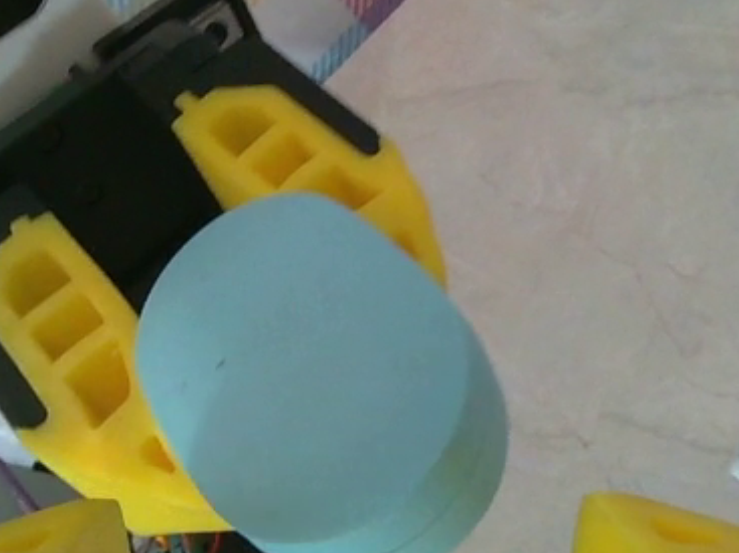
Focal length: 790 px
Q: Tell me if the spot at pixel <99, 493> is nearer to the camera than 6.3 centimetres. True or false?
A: false
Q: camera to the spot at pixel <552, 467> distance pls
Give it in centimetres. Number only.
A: 42.0
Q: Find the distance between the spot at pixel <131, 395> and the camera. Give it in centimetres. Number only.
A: 11.8
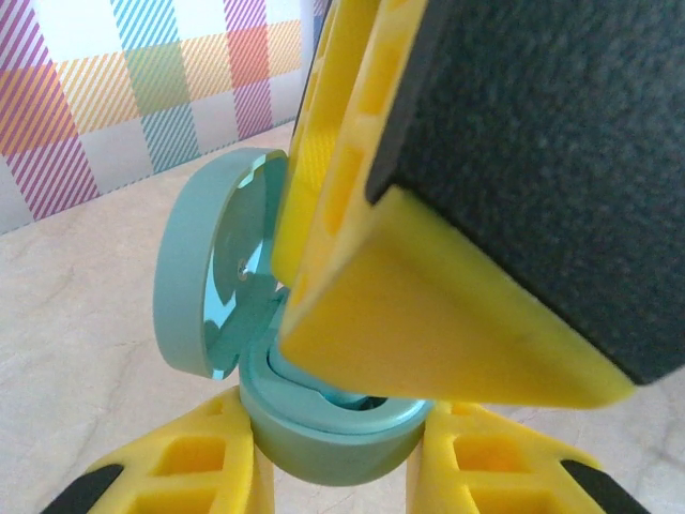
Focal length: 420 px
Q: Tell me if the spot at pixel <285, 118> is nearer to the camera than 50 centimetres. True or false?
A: false
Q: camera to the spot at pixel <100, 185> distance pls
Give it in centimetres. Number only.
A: 58.7
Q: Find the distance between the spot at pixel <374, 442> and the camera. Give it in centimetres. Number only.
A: 6.7
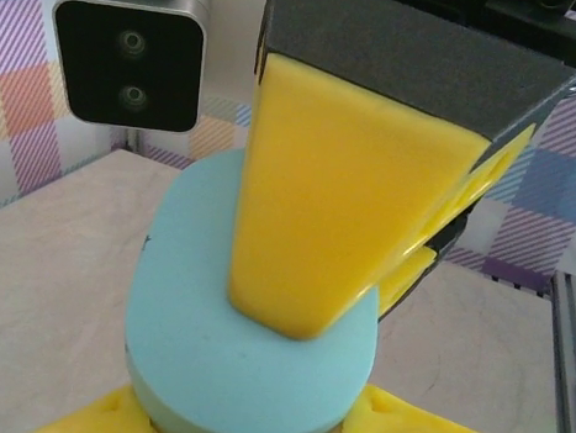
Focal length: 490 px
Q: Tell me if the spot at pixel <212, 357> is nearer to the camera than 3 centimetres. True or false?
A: false
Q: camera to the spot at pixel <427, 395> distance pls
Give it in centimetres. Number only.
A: 48.5
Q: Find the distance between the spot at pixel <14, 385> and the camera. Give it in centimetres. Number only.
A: 40.9
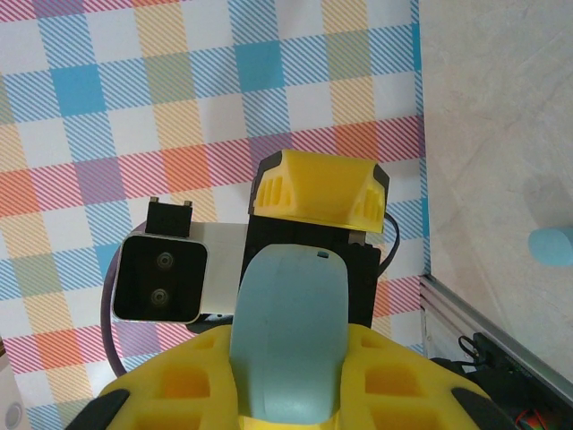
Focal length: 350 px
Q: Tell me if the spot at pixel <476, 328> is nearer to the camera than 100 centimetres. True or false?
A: true
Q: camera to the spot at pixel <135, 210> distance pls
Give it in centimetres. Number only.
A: 72.0
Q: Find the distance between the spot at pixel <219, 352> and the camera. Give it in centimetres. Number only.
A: 7.7
